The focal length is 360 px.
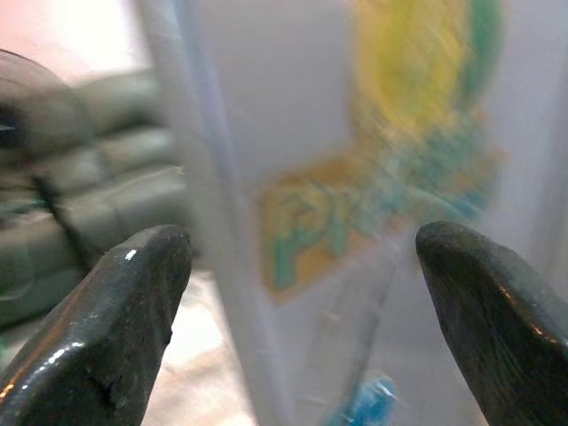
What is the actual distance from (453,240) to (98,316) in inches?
2.88

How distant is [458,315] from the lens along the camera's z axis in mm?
66

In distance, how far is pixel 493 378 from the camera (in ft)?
0.20

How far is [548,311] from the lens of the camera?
0.06 metres

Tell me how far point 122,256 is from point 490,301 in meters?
0.07

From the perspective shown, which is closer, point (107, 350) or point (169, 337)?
point (107, 350)

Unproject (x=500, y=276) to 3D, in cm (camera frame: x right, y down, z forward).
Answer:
(4.3, 1.3, 7.1)

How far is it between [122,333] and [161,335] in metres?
0.02

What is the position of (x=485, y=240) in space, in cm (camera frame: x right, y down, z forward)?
(4.4, 0.7, 7.9)

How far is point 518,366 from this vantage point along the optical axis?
0.207 ft

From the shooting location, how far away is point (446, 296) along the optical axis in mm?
68

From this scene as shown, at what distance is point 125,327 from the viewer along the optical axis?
63mm

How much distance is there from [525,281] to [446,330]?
18 millimetres

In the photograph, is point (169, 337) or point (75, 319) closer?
point (75, 319)

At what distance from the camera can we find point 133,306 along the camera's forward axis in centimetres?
6.5

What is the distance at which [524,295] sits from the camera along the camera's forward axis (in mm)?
65

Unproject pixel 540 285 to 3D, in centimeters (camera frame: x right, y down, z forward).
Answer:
(4.7, 1.4, 6.6)

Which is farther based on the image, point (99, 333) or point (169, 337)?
point (169, 337)

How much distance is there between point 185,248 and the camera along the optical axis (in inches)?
3.69
